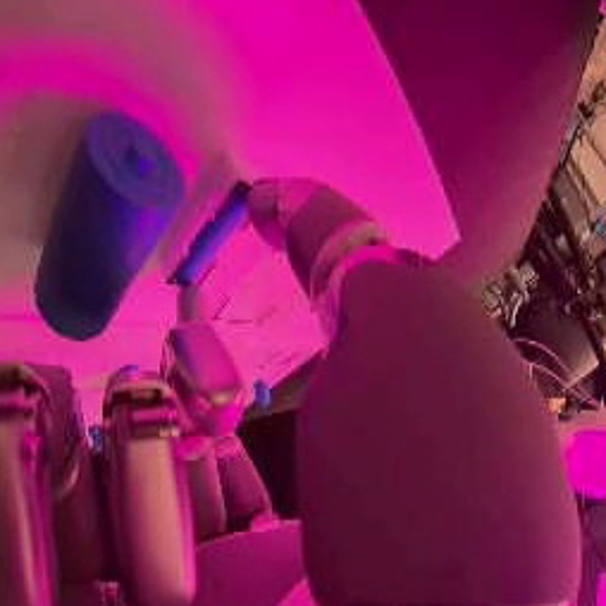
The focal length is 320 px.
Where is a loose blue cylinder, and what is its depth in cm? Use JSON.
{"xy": [110, 223], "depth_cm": 7.8}
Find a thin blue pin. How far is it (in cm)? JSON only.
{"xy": [211, 232], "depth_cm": 12.8}
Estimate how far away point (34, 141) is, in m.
0.074
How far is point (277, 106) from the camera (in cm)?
10.8
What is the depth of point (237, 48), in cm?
8.5
